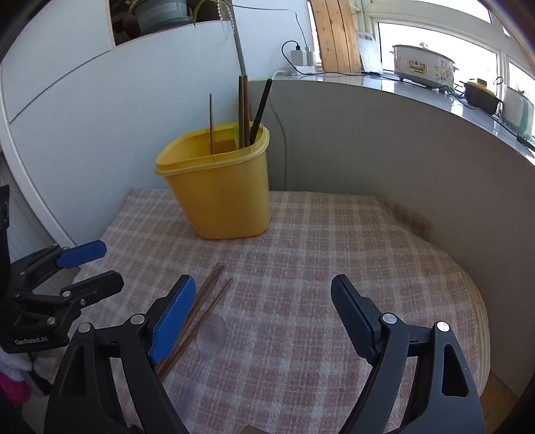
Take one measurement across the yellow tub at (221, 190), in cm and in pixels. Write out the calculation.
True size ≈ 11.8 cm
Edges: (166, 181), (268, 181)
Size in pixels = 268 - 166 = 102 px
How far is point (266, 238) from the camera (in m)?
0.273
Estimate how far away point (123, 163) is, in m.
0.379
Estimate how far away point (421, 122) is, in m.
0.189
